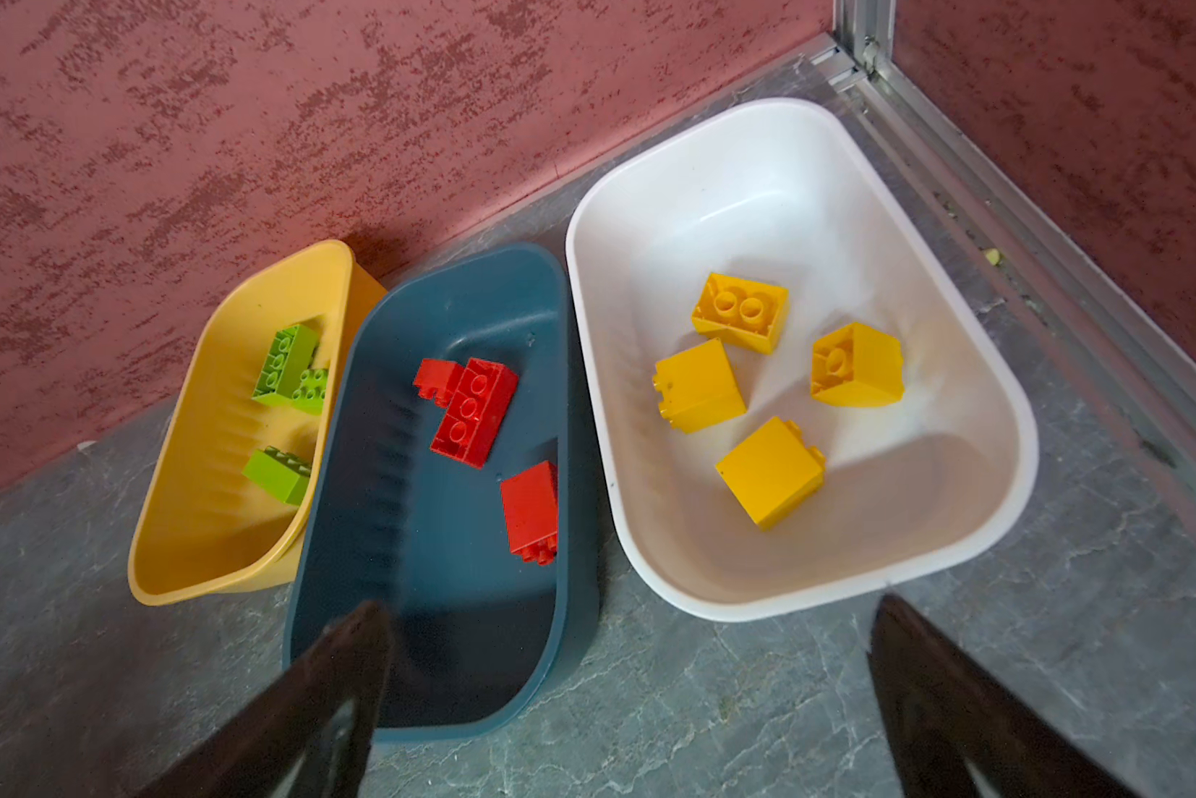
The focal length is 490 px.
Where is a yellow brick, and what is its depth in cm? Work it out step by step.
Location: (773, 470)
Edges: (738, 500), (804, 444)
Apparent size = sqrt((804 - 738)^2 + (500 - 444)^2) = 87 px
Physical size ≈ 3.9 cm
Distance = focal length * physical size / apparent size = 490 * 3.9 / 87 = 22.0 cm
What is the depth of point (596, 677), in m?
0.251
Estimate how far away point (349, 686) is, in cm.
8.1
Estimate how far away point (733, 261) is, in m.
0.321
